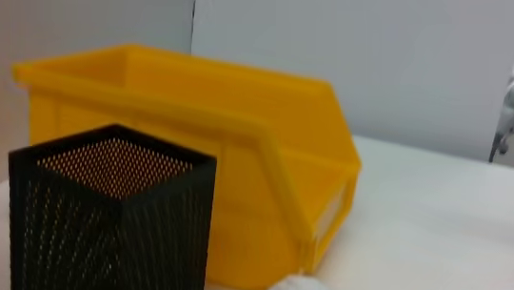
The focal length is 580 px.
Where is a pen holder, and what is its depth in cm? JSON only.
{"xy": [112, 252], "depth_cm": 27.0}
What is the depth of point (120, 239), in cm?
26.6
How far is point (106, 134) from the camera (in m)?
0.349
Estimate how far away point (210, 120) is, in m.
0.372
